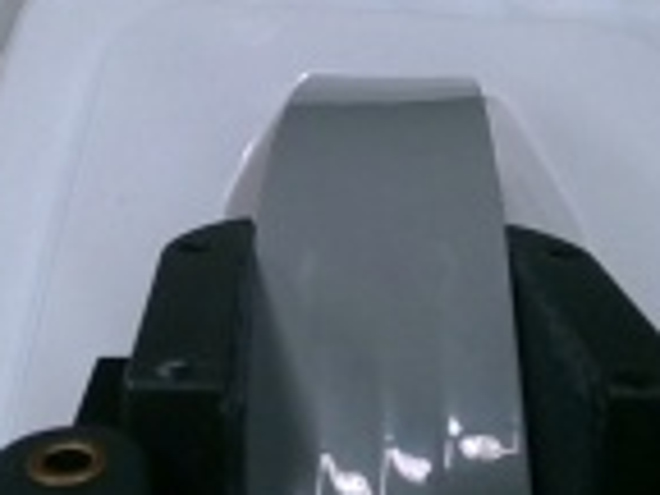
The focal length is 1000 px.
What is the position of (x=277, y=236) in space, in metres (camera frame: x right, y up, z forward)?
(-0.005, 0.001, 0.094)

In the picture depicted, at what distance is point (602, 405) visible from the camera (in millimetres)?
72

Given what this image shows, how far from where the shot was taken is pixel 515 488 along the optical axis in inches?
3.15

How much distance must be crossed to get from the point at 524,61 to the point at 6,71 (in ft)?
0.313

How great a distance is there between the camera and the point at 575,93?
186 mm

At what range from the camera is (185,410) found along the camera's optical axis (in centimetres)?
7.1

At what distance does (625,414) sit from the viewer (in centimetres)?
7.2

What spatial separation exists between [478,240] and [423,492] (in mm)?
25

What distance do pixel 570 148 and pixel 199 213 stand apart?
6.7cm

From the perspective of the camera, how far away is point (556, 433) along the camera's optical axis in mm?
80

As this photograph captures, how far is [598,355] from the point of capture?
76mm

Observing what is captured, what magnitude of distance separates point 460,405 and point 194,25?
0.400 ft

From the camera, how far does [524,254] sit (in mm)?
95

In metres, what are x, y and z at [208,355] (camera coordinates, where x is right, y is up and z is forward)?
(-0.009, -0.008, 0.075)

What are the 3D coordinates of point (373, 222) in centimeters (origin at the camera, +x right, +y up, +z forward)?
(0.4, 0.2, 9.5)

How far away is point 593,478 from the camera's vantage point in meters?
0.074

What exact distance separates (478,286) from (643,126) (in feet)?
0.345
